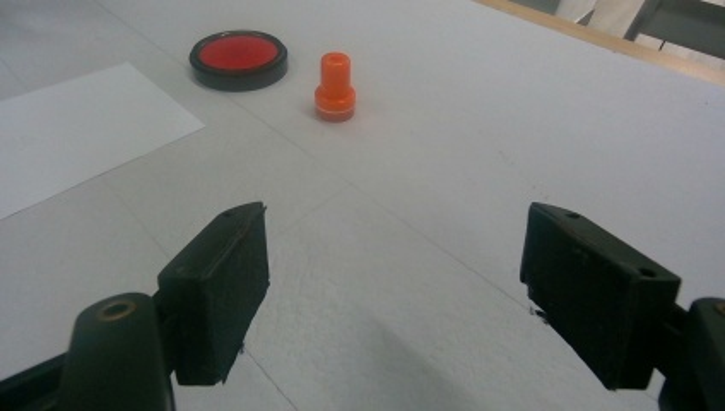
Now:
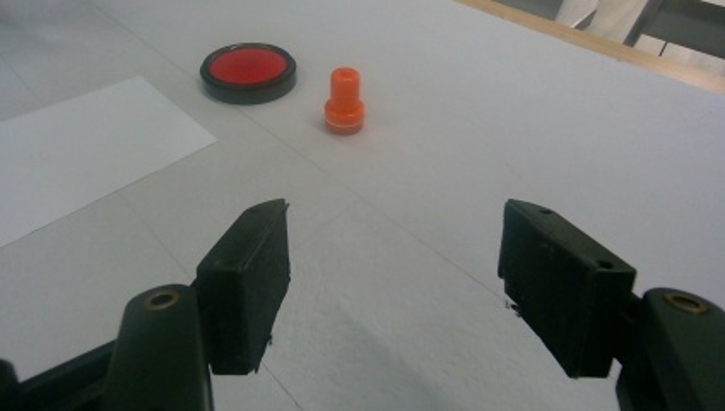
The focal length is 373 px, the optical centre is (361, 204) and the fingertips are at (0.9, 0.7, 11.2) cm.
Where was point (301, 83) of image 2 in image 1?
[293, 70]
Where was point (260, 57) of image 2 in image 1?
[251, 44]
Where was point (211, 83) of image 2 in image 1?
[200, 69]
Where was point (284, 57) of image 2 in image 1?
[276, 44]
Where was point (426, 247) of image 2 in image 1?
[417, 233]
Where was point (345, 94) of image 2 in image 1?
[335, 79]
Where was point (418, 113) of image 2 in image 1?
[410, 101]
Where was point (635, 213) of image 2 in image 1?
[632, 200]
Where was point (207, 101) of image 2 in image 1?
[196, 88]
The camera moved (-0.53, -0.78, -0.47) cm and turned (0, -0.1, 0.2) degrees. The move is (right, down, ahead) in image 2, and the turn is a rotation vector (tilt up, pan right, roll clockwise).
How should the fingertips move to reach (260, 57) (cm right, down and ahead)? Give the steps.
Match in image 1: (251, 44)
Lens distortion: small
Without the rotation = (251, 44) rotated by (0, 0.1, -0.2) degrees = (251, 44)
Parallax in y = 44 − 57 = -13 px
Pixels from centre = 44 − 204 = -160 px
Depth = (focal length × move down − pixels from centre × move ahead) / parallax = (373 × (-0.78) − (-160) × (-0.47)) / (-13) = (-290.94 − 75.2) / (-13) = -366.14 / (-13) = 28.2 cm
Right of the camera = (x − centre x) × depth / focal length = (260 − 361) × 28.2 / 373 = -7.6 cm
Down from the camera = (y − centre y) × depth / focal length = (57 − 204) × 28.2 / 373 = -11.1 cm
Offset = (right, down, depth) − fingertips = (-7.6, -11.1, 28.2) − (0.9, 0.7, 11.2) = (-8.5, -11.8, 17.0) cm
Would closing now pinch that exact spot? no
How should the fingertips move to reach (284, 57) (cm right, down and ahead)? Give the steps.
Match in image 1: (276, 44)
Lens distortion: small
Without the rotation = (276, 44) rotated by (0, 0.1, -0.2) degrees = (276, 44)
Parallax in y = 44 − 57 = -13 px
Pixels from centre = 44 − 204 = -160 px
Depth = (focal length × move down − pixels from centre × move ahead) / parallax = (373 × (-0.78) − (-160) × (-0.47)) / (-13) = (-290.94 − 75.2) / (-13) = -366.14 / (-13) = 28.2 cm
Right of the camera = (x − centre x) × depth / focal length = (284 − 361) × 28.2 / 373 = -5.8 cm
Down from the camera = (y − centre y) × depth / focal length = (57 − 204) × 28.2 / 373 = -11.1 cm
Offset = (right, down, depth) − fingertips = (-5.8, -11.1, 28.2) − (0.9, 0.7, 11.2) = (-6.7, -11.8, 17.0) cm
Would closing now pinch that exact spot? no
